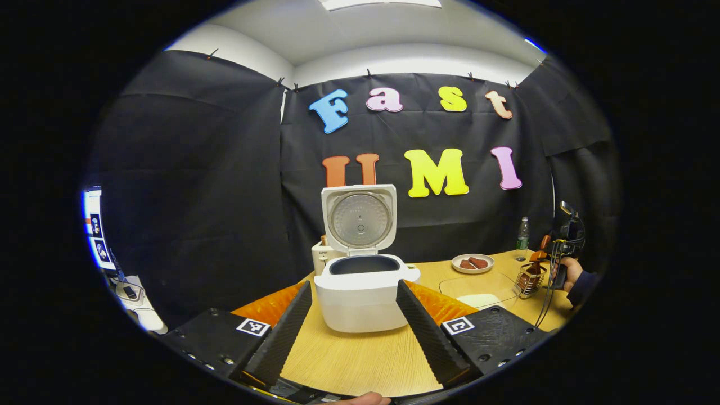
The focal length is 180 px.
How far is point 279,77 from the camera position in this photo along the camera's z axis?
0.890m

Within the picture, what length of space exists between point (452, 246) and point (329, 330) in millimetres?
789

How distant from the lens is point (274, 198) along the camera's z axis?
0.910m

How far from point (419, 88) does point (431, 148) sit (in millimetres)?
510

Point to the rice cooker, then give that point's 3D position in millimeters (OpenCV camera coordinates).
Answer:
[363,292], at (5, 180, 288)

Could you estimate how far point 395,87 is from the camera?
3.049 feet

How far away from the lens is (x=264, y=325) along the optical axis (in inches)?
2.45

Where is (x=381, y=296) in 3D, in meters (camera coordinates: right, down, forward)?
(0.039, 0.192, 0.289)

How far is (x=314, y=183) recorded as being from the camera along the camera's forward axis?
978 mm

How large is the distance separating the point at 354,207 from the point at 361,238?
0.119 meters

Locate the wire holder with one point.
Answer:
[529, 279]

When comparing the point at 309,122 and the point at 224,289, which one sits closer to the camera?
the point at 224,289

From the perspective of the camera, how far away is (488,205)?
819 mm

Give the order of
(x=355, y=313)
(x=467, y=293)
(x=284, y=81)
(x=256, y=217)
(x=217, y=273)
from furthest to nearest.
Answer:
(x=284, y=81) > (x=256, y=217) > (x=217, y=273) > (x=467, y=293) > (x=355, y=313)

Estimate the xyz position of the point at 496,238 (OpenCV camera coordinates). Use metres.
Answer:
(0.799, 0.221, 0.807)

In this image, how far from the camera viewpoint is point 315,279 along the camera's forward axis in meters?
0.333

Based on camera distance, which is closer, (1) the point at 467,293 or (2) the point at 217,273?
(1) the point at 467,293

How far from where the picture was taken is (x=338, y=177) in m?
0.978

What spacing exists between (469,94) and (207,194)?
166.7 centimetres
